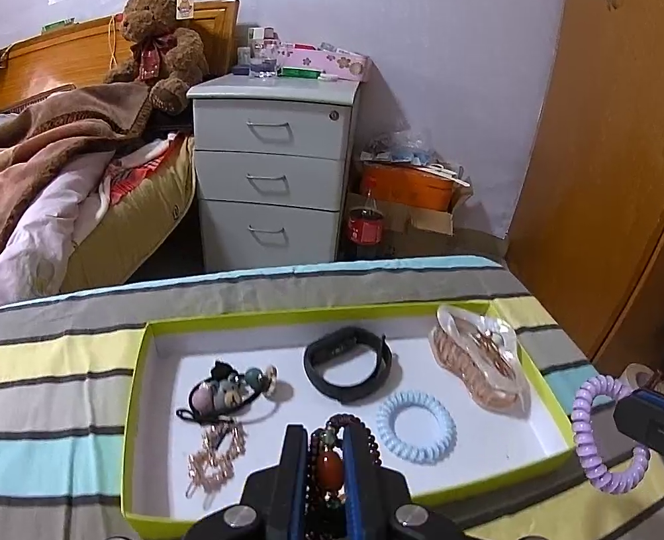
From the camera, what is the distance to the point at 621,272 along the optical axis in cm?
67.5

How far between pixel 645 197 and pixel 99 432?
2.896ft

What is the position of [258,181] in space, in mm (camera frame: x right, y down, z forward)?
(-186, -229, 1021)

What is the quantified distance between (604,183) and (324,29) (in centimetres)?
97.5

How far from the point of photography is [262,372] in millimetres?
284

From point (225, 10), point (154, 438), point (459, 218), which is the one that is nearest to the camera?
point (154, 438)

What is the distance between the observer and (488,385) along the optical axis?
260 mm

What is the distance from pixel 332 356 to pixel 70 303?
0.824 feet

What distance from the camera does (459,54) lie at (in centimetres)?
118.9

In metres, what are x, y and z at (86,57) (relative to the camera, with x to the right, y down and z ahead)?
(-0.935, -0.873, 1.229)

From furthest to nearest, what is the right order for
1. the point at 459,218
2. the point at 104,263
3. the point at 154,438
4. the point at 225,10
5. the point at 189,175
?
1. the point at 459,218
2. the point at 225,10
3. the point at 189,175
4. the point at 104,263
5. the point at 154,438

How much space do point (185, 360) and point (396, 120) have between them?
4.081 feet

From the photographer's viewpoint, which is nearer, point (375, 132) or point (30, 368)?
point (30, 368)

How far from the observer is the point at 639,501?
20.4 cm

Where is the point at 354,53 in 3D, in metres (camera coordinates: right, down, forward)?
(0.071, -0.672, 1.131)

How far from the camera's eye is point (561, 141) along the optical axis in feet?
3.38

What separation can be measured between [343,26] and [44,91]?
4.074 feet

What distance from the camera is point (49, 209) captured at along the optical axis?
574 millimetres

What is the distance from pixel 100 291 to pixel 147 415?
0.559 ft

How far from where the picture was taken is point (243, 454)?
0.738ft

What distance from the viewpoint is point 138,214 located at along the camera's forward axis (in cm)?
83.1

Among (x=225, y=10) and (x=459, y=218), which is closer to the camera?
(x=225, y=10)

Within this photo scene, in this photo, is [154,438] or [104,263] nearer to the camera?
[154,438]
